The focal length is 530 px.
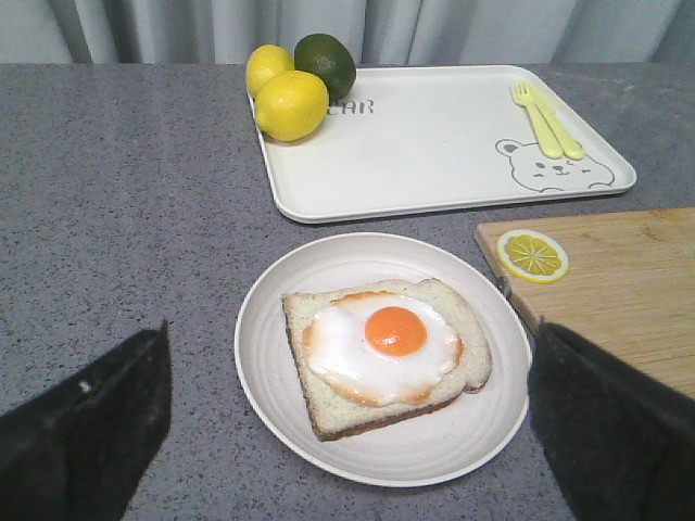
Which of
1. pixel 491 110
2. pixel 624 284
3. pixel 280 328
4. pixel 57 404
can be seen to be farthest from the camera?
pixel 491 110

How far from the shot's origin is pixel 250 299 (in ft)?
1.210

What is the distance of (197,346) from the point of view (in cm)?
36.7

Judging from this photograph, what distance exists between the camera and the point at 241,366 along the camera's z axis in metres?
0.330

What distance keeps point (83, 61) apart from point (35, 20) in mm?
71

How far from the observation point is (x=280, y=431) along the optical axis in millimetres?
310

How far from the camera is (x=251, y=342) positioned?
1.170ft

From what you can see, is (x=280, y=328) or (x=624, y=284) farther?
(x=624, y=284)

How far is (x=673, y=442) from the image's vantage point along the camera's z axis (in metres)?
0.070

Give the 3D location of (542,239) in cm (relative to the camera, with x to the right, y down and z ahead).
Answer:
(16.7, 0.2, 46.1)

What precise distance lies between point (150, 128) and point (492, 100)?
0.402 metres

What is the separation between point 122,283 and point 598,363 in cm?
37.6

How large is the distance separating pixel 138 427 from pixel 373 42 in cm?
69.5

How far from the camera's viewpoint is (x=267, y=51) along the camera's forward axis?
578 millimetres

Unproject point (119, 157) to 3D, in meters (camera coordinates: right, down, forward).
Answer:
(-0.216, -0.074, 0.507)

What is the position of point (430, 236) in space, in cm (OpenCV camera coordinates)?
(7.3, 0.0, 47.4)

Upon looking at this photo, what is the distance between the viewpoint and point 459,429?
340 mm

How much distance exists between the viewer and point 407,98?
0.646 meters

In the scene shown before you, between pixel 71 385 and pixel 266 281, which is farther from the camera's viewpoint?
pixel 266 281

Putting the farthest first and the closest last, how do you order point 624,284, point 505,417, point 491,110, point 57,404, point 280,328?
point 491,110
point 624,284
point 280,328
point 505,417
point 57,404

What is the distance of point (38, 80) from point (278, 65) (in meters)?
0.267
